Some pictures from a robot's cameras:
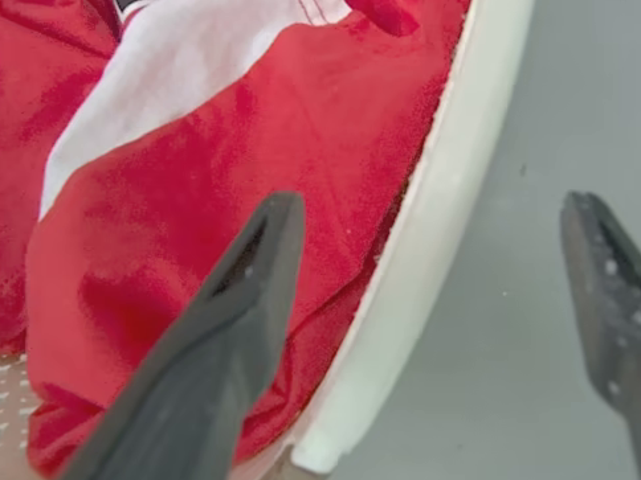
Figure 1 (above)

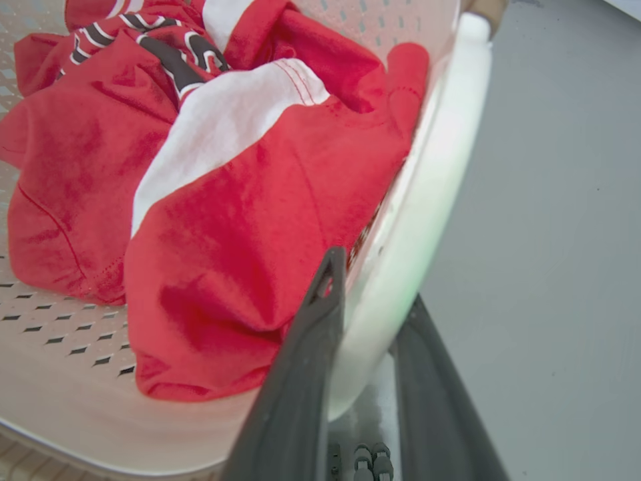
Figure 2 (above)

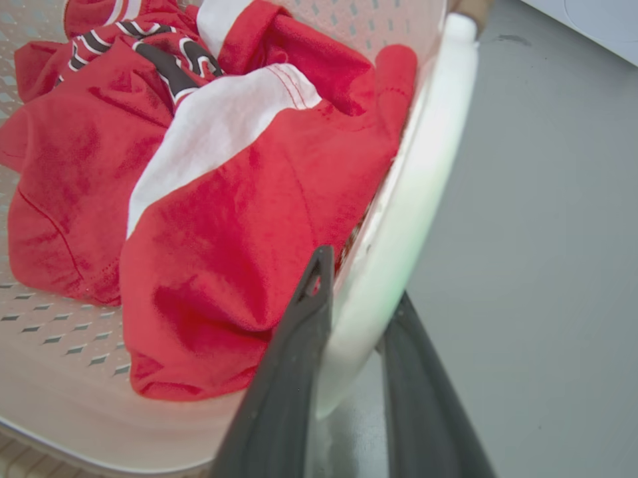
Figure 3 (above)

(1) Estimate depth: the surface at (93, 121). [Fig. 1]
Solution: 21.0 centimeters
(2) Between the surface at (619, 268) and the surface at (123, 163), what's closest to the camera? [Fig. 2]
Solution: The surface at (123, 163)
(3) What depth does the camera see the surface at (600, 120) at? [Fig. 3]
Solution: 40.9 centimeters
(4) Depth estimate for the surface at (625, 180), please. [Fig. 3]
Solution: 40.7 centimeters
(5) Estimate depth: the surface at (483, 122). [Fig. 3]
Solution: 41.4 centimeters
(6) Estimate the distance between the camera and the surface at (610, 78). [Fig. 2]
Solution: 39.1 centimeters
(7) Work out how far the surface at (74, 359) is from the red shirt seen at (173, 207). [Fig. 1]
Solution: 4.8 centimeters
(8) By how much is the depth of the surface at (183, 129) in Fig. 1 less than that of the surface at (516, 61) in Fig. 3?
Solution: 20.5 centimeters
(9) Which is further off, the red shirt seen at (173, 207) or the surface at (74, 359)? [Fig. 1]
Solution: The red shirt seen at (173, 207)
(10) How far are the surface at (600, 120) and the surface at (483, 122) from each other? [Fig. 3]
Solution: 16.9 centimeters
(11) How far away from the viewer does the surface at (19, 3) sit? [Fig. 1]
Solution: 23.0 centimeters
